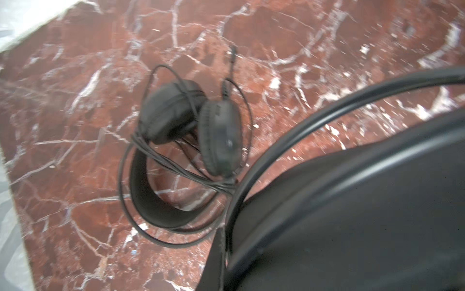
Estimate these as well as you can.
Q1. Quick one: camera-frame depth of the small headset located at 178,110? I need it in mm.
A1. about 203 mm

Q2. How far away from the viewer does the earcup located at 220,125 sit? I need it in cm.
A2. about 18.9 cm

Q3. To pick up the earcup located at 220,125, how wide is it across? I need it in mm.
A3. about 52 mm

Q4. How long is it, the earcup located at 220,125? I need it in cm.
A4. about 8.8 cm

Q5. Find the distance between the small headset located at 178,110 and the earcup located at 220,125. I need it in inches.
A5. about 2.3 in

